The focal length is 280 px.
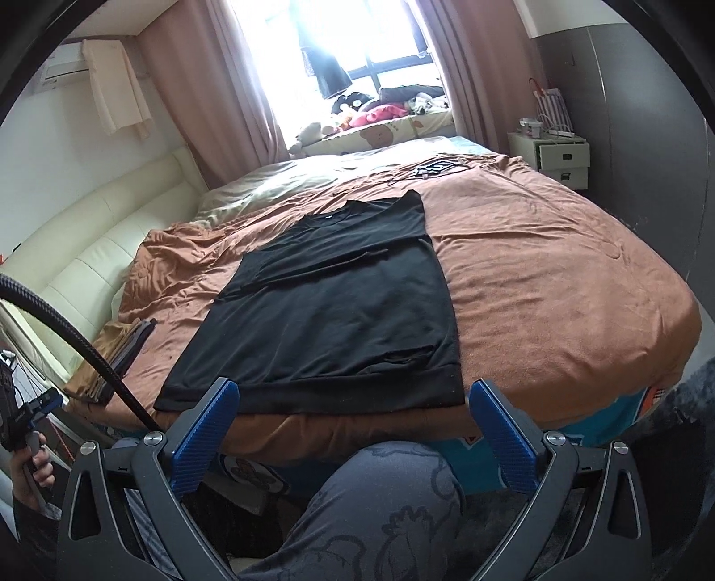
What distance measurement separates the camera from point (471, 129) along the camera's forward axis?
4.454 ft

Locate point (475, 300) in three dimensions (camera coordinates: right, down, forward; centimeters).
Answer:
(18.4, -0.5, 40.3)

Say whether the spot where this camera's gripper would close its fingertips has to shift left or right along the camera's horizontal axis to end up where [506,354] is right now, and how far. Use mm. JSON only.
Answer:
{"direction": "right", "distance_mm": 190}

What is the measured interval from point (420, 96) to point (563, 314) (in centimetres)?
189.0

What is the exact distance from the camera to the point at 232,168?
1831 mm

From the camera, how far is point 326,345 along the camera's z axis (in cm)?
42.8

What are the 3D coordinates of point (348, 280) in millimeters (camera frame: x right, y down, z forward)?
(-13, -46, 554)

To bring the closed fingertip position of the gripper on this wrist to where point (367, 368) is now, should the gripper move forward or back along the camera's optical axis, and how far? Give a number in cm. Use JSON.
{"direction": "forward", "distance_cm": 23.7}

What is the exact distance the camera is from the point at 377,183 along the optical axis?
1016 mm

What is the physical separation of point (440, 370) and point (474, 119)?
5.444 ft

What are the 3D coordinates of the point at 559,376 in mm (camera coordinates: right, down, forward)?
(252, 89, 271)

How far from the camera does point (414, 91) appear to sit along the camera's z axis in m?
1.532

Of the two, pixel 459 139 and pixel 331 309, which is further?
pixel 459 139

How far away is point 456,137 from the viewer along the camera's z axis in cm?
141.1

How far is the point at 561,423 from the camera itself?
0.272 m

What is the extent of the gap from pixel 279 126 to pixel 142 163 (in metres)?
1.041

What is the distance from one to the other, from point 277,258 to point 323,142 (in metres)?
1.291

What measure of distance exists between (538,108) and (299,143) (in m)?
1.592

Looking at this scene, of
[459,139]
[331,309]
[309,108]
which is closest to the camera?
[331,309]

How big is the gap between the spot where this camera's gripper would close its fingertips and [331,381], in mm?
248

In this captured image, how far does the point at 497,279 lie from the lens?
16.45 inches

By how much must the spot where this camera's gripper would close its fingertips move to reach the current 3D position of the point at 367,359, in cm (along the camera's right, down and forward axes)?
(1.5, 3.9, 24.7)

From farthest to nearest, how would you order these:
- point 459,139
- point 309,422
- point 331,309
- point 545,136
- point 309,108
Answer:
point 309,108
point 459,139
point 545,136
point 331,309
point 309,422

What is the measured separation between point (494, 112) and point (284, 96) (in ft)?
5.177

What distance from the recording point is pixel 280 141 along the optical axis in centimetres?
172.9

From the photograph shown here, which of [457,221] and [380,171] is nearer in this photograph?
[457,221]

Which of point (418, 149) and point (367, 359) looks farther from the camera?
point (418, 149)
